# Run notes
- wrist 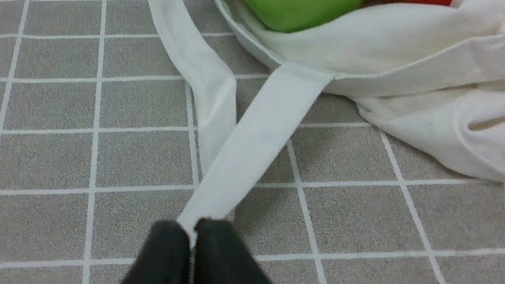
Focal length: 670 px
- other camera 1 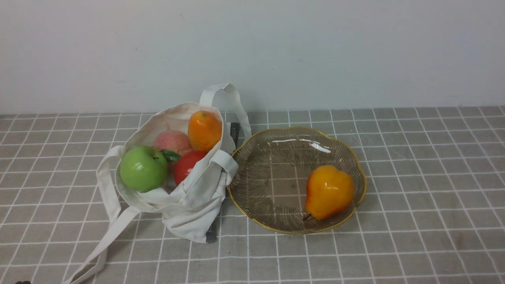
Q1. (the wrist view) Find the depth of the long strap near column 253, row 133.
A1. Approx. 29.1 centimeters.

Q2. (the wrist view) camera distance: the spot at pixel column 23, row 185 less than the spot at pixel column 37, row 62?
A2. Yes.

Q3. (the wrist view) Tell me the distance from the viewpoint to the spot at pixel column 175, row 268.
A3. Approx. 9.7 centimeters.

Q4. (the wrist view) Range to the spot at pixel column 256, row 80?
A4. Approx. 35.9 centimeters.

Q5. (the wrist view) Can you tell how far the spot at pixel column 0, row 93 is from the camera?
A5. Approx. 33.8 centimeters.

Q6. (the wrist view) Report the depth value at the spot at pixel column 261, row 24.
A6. Approx. 35.3 centimeters.

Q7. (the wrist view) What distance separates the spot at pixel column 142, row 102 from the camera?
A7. Approx. 34.4 centimeters.

